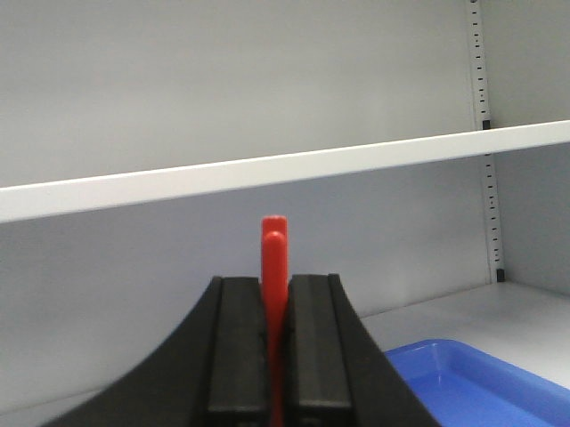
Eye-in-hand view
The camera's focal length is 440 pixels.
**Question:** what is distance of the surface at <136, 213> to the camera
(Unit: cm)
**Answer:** 60cm.

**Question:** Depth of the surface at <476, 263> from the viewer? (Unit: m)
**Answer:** 0.80m.

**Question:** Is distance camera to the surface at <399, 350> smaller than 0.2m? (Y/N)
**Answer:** N.

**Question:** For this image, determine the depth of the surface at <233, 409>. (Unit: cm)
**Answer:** 7cm.

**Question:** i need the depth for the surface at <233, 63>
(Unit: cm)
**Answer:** 65cm.

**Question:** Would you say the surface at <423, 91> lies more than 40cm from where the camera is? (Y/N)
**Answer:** Y.

